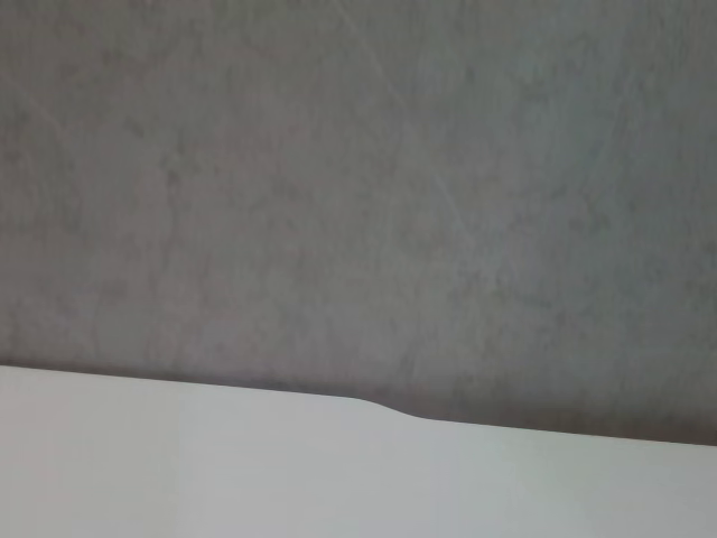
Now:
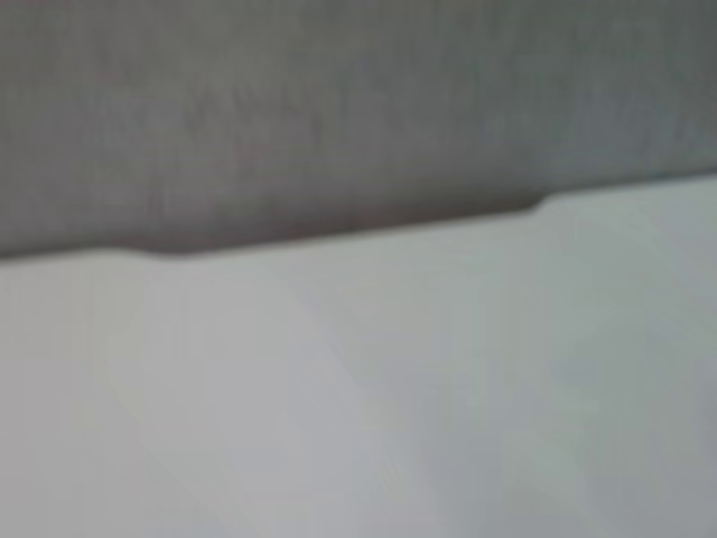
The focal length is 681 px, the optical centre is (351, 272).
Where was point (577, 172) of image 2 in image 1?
out of view
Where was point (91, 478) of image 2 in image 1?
out of view
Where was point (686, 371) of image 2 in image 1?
out of view
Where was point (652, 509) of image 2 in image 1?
out of view
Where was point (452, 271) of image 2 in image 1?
[679, 501]
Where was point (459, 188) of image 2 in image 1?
[666, 431]
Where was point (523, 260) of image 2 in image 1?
out of view
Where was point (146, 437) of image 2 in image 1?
out of view
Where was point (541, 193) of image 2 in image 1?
out of view
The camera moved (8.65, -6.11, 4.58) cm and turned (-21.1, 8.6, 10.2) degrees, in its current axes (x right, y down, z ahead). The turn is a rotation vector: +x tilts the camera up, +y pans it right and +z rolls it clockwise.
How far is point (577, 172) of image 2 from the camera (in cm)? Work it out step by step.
Match in image 1: out of view, so can't triangulate
Depth ~ 60.9 cm
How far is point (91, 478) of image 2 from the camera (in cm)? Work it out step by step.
Match in image 1: out of view, so can't triangulate
Depth ~ 29.6 cm
